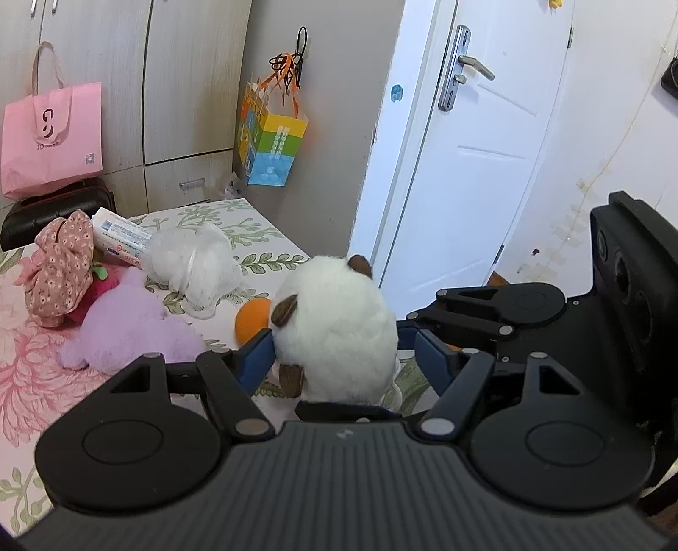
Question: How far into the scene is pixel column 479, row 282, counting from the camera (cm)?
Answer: Looks like 140.9 cm.

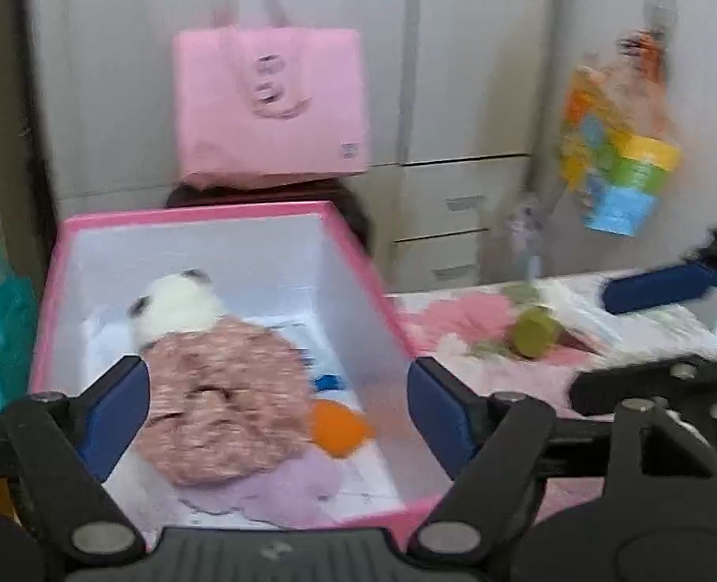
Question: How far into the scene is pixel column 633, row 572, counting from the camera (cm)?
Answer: Looks like 5.6 cm.

